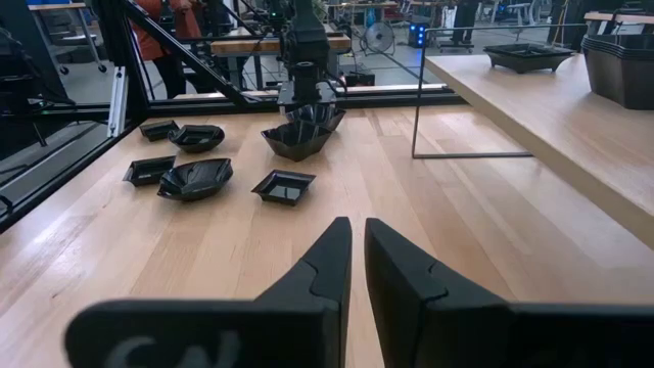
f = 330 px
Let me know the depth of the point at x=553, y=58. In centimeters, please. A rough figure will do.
33
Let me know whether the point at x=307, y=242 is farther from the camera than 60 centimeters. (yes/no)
no
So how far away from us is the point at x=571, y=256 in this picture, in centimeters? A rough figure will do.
32
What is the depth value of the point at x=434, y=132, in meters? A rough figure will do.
0.60
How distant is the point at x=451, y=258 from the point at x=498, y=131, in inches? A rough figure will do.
15
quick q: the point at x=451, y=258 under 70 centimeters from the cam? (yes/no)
yes
